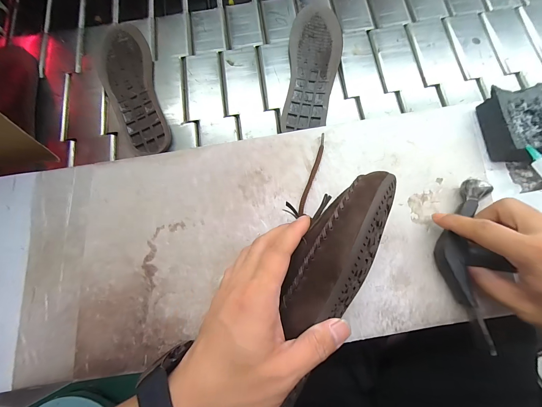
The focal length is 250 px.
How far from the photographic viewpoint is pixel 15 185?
1.043 feet

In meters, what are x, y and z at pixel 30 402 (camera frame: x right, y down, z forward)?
(-0.337, 0.279, 0.351)

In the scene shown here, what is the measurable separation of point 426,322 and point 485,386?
0.782ft

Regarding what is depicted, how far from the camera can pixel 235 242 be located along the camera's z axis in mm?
294

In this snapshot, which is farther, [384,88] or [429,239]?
[384,88]

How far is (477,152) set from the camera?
30.8 cm

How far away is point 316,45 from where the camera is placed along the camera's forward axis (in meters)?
0.413

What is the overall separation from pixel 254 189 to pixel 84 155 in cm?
28.4

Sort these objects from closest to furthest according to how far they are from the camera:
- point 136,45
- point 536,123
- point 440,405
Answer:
1. point 536,123
2. point 440,405
3. point 136,45

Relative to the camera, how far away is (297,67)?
40.5 cm

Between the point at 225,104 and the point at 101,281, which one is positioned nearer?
the point at 101,281

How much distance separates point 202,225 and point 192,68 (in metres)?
0.281

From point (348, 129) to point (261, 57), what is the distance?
21.0cm

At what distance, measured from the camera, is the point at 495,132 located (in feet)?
0.962

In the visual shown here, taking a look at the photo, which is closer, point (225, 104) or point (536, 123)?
point (536, 123)

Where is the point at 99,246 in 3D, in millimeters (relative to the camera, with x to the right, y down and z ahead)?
(-202, 51, 294)

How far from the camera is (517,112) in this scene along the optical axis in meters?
0.286

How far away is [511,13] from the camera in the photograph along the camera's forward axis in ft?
1.397

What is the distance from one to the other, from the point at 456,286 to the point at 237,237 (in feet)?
0.772

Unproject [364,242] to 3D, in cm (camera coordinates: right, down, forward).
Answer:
(7.5, 3.2, 20.3)

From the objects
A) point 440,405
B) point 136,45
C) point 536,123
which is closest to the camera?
point 536,123

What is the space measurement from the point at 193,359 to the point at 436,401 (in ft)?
1.313

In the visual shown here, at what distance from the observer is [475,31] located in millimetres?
418
